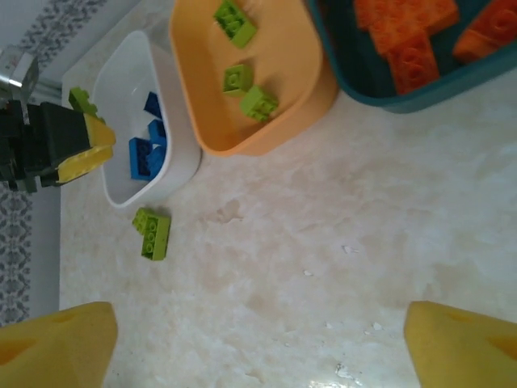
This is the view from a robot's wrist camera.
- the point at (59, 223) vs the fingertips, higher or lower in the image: higher
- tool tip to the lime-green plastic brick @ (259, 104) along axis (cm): 29.1
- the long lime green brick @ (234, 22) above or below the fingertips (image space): above
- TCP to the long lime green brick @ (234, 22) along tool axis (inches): 14.9
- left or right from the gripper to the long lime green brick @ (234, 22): left
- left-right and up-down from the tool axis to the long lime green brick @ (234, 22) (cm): left: 2.9 / up: 9.8
